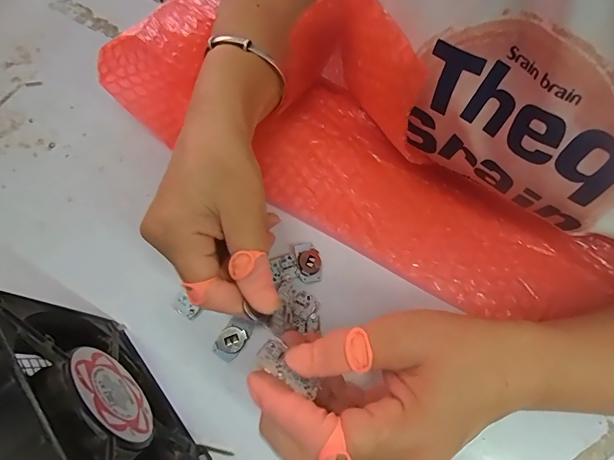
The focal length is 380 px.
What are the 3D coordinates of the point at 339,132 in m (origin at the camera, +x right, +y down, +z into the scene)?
(0.028, -0.082, 0.312)

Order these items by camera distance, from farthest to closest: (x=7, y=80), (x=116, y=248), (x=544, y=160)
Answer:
(x=7, y=80) > (x=116, y=248) > (x=544, y=160)

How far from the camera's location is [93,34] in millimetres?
374

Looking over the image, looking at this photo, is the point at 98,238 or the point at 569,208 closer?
the point at 569,208

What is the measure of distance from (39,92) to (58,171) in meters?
0.085

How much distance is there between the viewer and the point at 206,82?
245 mm

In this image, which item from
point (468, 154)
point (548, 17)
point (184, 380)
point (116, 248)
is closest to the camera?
point (548, 17)

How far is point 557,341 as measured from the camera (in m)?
0.181

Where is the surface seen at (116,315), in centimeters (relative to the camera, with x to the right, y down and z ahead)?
(-13.9, 6.3, 28.3)

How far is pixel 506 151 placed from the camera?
20.7 centimetres

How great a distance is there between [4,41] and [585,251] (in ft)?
1.760

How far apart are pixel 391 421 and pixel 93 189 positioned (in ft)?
0.946

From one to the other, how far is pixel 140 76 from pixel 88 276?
0.536 feet

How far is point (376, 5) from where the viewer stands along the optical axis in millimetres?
207

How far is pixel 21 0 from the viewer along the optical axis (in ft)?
1.285

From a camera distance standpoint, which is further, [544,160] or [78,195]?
[78,195]

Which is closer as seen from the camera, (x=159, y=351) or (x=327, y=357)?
(x=327, y=357)

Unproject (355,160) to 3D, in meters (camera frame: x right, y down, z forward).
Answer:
(0.039, -0.055, 0.295)

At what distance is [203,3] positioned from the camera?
35.5 centimetres

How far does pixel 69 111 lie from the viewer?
0.342 metres

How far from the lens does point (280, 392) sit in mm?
177

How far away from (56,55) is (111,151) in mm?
128

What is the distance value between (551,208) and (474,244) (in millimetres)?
65
